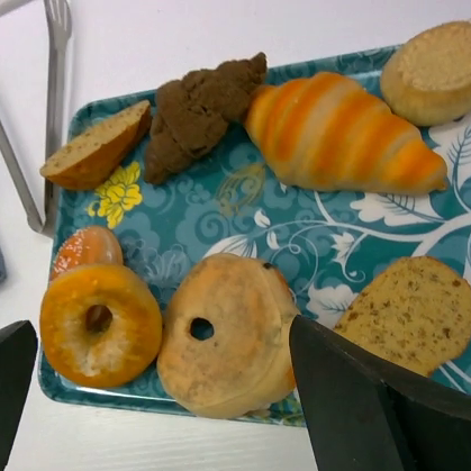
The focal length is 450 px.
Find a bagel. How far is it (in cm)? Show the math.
Position in the image: (234, 371)
Endpoints: (223, 418), (231, 255)
Apparent size = √((231 − 223)² + (418 − 255)²) = 163 px
Actual size ≈ 10.5 cm
Depth = focal length × actual size ÷ apparent size = 450 × 10.5 ÷ 163 = 29.0 cm
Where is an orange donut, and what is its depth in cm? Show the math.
Position in the image: (99, 353)
Endpoints: (41, 325), (162, 325)
Apparent size = 162 − 41 = 121 px
Actual size ≈ 8.2 cm
Depth = focal length × actual size ÷ apparent size = 450 × 8.2 ÷ 121 = 30.5 cm
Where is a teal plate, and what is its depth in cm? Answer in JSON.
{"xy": [331, 241], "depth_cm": 31.1}
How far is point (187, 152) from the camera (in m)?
0.321
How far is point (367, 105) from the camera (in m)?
0.280
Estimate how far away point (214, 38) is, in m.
0.397
